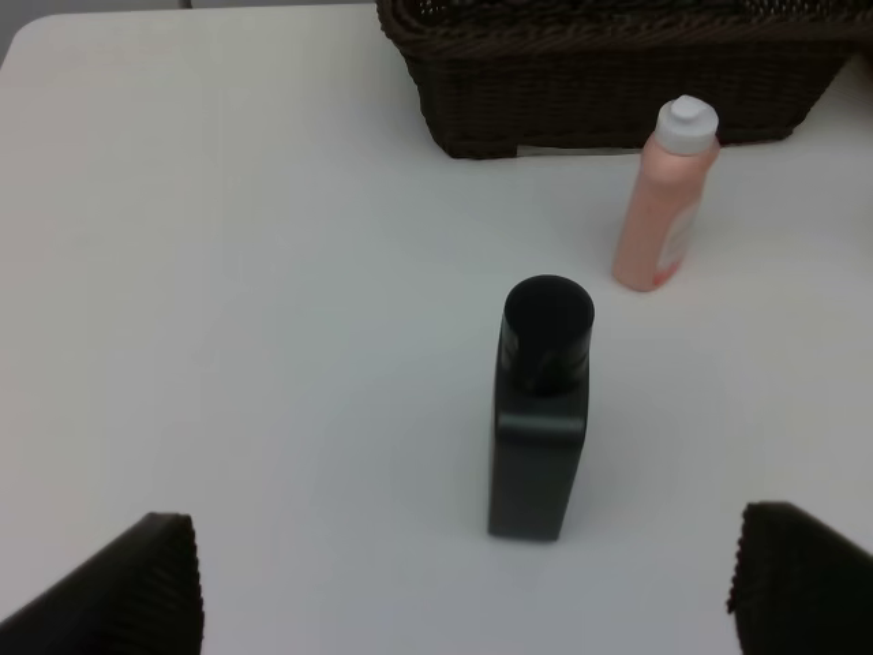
Operator: Were the pink bottle located at (667, 197) dragged directly away from the gripper, would it drift left or right in this view?
Robot: right
Operator: If a gradient fades the image to black at its top edge, which of the pump bottle located at (540, 410) or the pink bottle located at (667, 197) would be dimmed more?
Robot: the pink bottle
